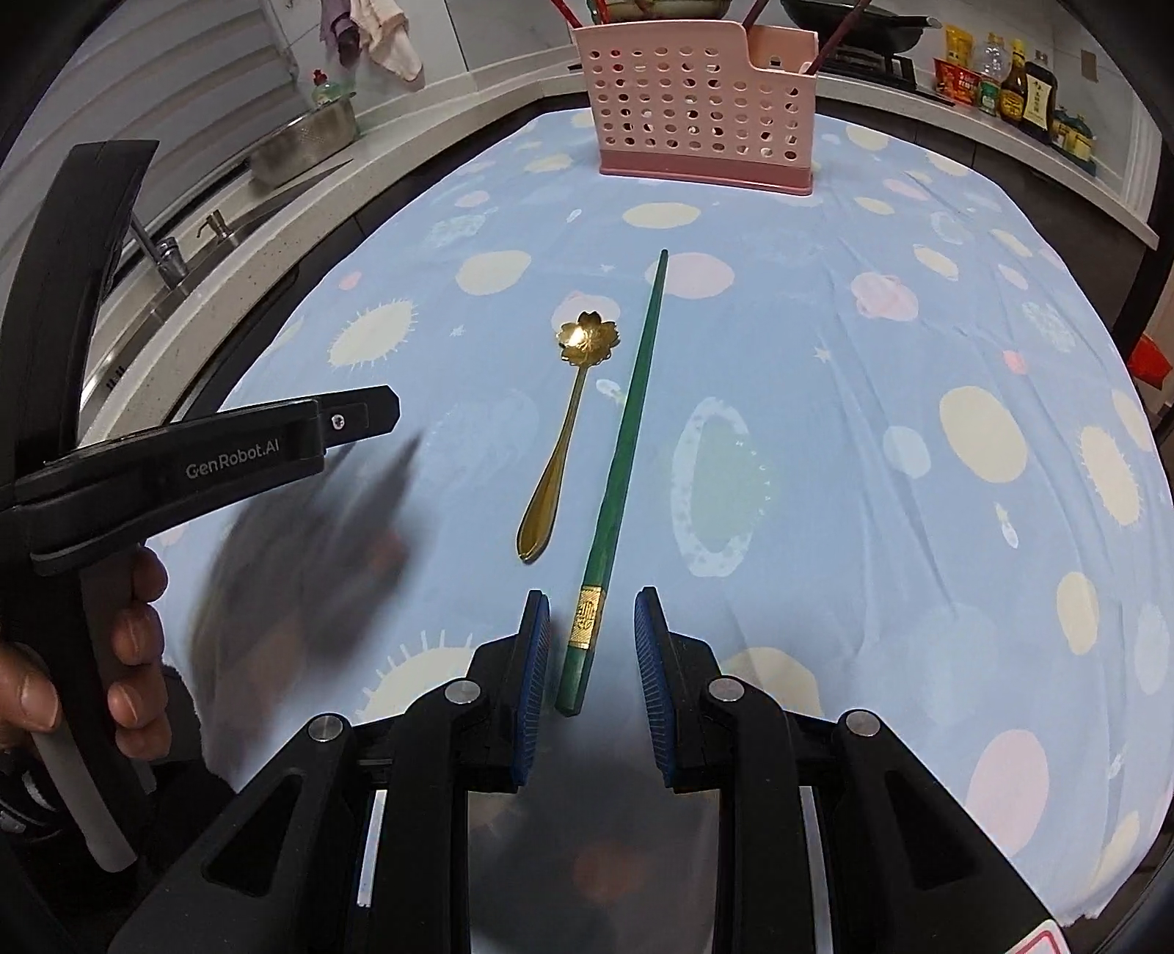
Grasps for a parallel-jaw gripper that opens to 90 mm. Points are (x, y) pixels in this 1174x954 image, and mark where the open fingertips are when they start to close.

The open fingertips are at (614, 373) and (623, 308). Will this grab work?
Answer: No

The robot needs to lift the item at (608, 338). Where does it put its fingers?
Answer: [[573, 384], [597, 301]]

